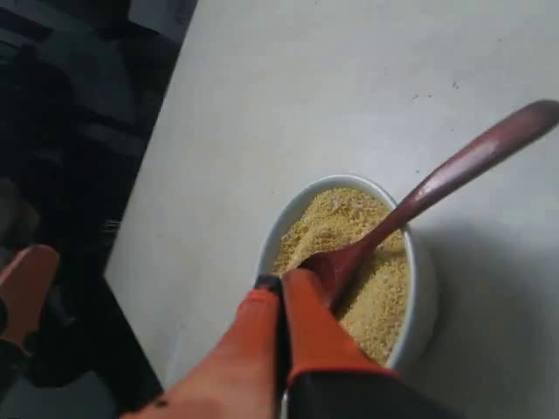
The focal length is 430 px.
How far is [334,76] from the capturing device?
1.243ft

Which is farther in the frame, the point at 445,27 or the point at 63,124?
the point at 63,124

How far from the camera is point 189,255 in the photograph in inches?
20.42

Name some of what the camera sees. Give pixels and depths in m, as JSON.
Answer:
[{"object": "spoon", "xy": [437, 188], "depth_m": 0.179}, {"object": "bowl", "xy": [424, 288], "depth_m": 0.195}]

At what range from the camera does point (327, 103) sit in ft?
1.232

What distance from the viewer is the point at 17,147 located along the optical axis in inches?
48.62

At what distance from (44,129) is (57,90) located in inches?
11.11

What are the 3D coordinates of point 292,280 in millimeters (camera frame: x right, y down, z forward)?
(4, 23, 110)

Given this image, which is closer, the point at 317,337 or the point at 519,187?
the point at 317,337

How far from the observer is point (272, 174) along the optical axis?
1.364ft

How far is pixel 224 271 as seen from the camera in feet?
1.440

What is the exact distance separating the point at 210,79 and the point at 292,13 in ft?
0.637

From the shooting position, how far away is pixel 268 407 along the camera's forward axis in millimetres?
61

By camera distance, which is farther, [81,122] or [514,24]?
[81,122]

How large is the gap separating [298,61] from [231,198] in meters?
0.161

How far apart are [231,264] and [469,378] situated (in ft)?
0.856

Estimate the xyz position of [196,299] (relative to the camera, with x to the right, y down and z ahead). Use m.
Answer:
(-0.090, 0.119, 0.471)

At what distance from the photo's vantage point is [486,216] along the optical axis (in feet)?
0.750
